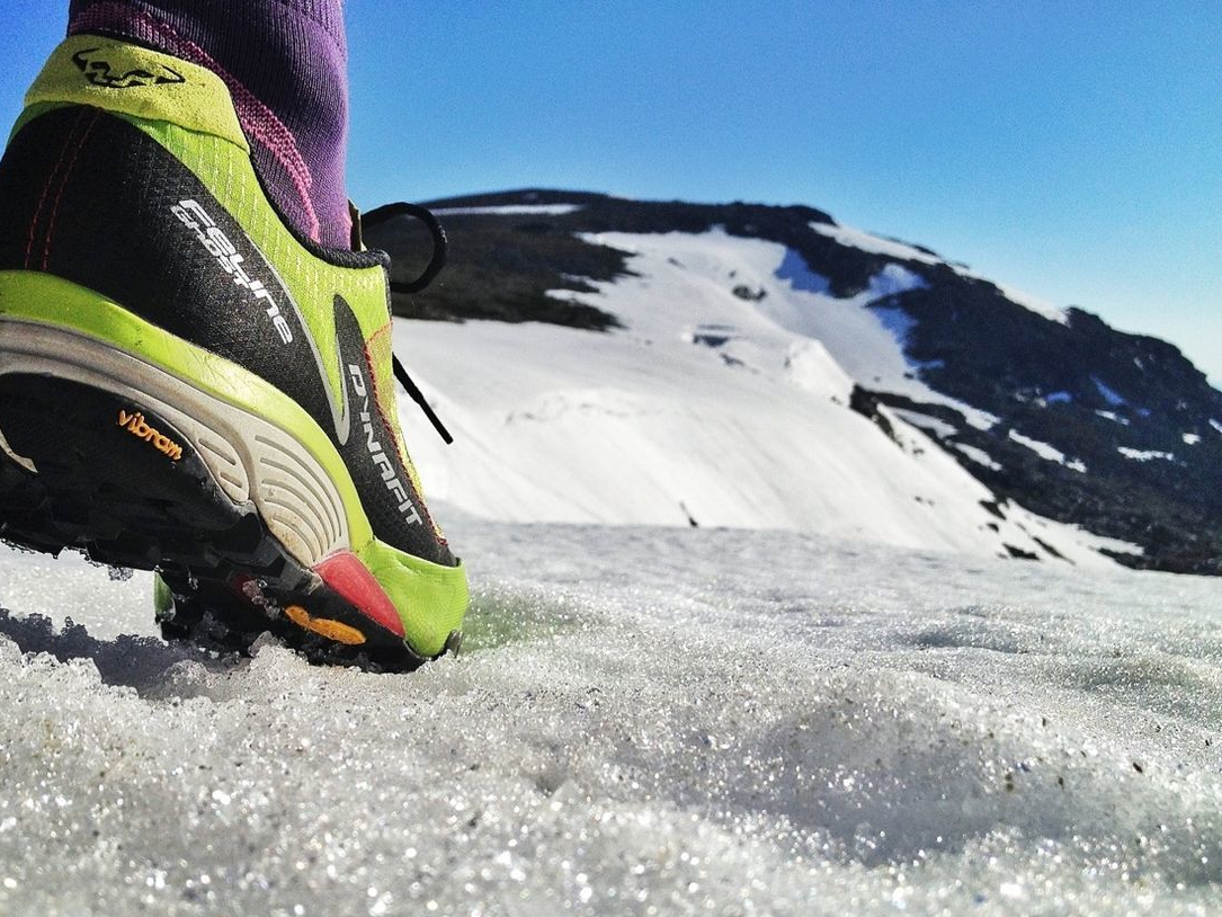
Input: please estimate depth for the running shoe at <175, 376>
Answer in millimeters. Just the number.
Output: 373
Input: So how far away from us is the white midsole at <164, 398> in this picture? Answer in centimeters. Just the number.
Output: 36.9
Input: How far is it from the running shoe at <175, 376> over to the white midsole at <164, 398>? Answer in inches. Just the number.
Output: 0.3
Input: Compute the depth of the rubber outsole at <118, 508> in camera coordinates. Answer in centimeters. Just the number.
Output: 37.3
